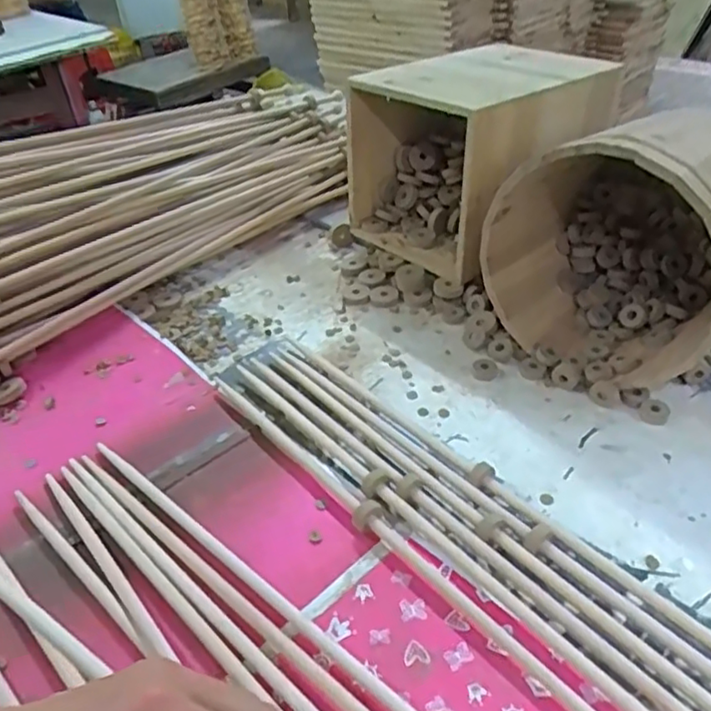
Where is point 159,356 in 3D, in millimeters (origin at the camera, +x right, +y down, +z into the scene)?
(-219, 1, 707)

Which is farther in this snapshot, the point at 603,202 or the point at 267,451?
the point at 603,202

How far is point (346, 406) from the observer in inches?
24.33

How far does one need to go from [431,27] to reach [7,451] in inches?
40.44

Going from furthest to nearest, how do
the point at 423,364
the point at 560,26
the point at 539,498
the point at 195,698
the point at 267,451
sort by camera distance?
the point at 560,26 > the point at 423,364 > the point at 267,451 > the point at 539,498 > the point at 195,698

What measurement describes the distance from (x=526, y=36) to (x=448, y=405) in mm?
1015

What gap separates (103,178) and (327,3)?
0.669 meters

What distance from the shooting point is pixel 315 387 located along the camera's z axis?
25.26 inches

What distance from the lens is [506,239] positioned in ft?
2.091

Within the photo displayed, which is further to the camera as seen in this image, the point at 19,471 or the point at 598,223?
the point at 598,223

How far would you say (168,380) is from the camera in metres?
0.673

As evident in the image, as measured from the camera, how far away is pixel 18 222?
0.743m

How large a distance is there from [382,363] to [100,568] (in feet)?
1.077

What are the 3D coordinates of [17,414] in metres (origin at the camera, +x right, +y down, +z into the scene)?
(-0.349, 0.061, 0.653)

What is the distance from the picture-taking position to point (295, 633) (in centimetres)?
44.3

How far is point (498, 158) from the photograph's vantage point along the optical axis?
665mm

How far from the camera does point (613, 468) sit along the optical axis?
53.8cm

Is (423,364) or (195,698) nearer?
(195,698)

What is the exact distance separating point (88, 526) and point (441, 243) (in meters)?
0.507

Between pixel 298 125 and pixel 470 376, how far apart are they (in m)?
0.524

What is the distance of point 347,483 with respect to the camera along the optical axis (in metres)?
0.550

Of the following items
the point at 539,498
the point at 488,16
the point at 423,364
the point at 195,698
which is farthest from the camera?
the point at 488,16

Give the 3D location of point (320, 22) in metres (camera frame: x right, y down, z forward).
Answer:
(-0.070, -0.670, 1.272)
